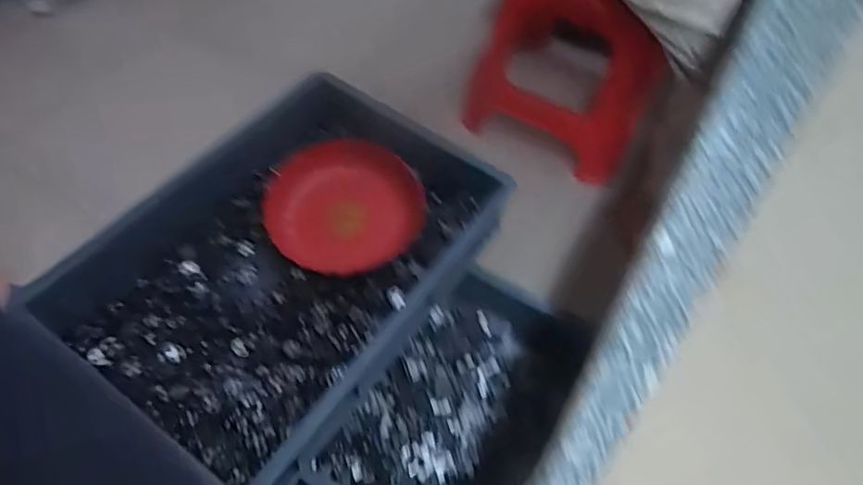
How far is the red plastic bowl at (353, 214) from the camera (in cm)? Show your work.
Opposite edges: (261, 205), (426, 205)
Physical span ~ 27.1 cm
Apparent span = 426 - 261 = 165 px
Focal length ~ 590 px
Depth = focal length * physical span / apparent span = 590 * 27.1 / 165 = 96.9 cm
